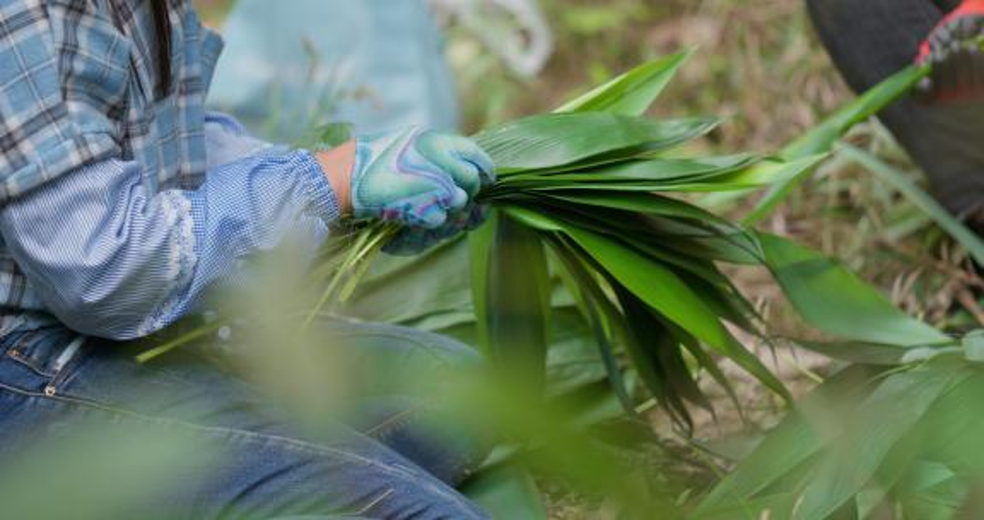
Between the bamboo leaf seen at <841, 298> and the gardening glove seen at <421, 185>, what's closest to the camera?

the gardening glove

Jaw opening for the bamboo leaf seen at <841, 298>? Roughly is fine.

5 centimeters

To pick up the gardening glove seen at <421, 185>, how wide is it across? Roughly is fine.

10 centimeters

Now find how far the gardening glove seen at <421, 185> is from the bamboo leaf seen at <841, 298>. Roughly is fine.

42 centimeters

